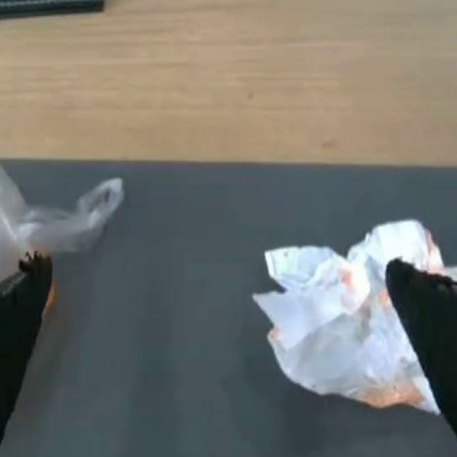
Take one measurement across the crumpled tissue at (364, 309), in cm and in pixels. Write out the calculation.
True size ≈ 7.7 cm
Edge pixels: (341, 396), (389, 222)
Size in the image = √((389 − 341)² + (396 − 222)²) = 180 px
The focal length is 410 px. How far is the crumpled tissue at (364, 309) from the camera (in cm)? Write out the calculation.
Distance from the camera = focal length × true size ÷ size in the image = 410 × 7.7 ÷ 180 = 17.5 cm
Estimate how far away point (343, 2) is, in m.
0.368
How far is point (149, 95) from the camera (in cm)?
28.9
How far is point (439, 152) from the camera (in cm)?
26.5
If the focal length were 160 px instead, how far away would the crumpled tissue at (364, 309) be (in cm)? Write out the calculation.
Distance from the camera = focal length × true size ÷ size in the image = 160 × 7.7 ÷ 180 = 6.8 cm
